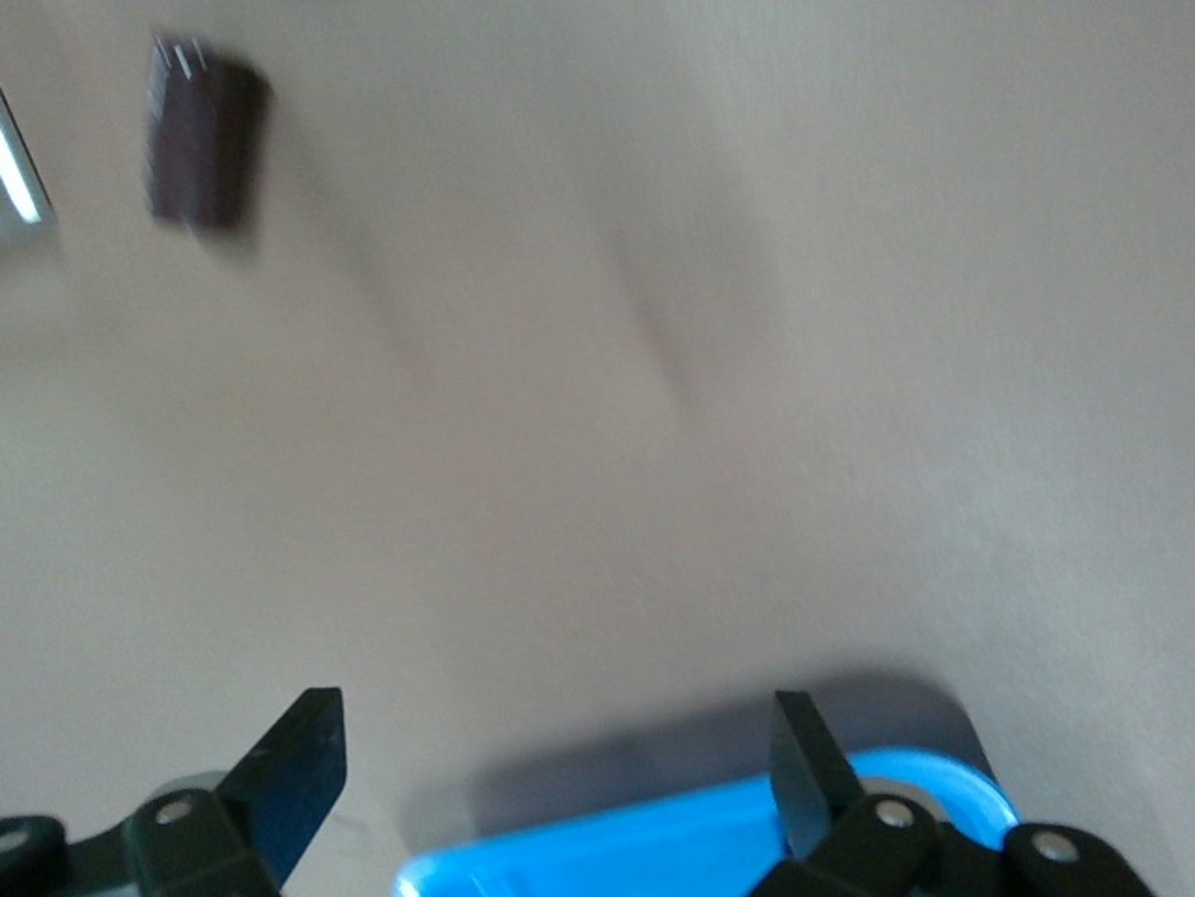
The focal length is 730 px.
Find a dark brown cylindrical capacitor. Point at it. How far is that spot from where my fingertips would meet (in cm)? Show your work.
Where the fingertips would meet: pixel (558, 730), depth: about 16.4 cm
Dark brown cylindrical capacitor: pixel (206, 94), depth: about 24.8 cm
Ahead = object depth - fingertip depth = 24.8 - 16.4 = 8.4 cm
Right of the fingertips: about -12.7 cm
Down from the fingertips: about -18.7 cm
Total distance = sqrt(ahead^2 + right^2 + down^2) = sqrt(8.4^2 + (-12.7)^2 + (-18.7)^2) = 24.1 cm
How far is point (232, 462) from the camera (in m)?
0.314
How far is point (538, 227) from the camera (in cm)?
25.3
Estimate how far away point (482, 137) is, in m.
0.249
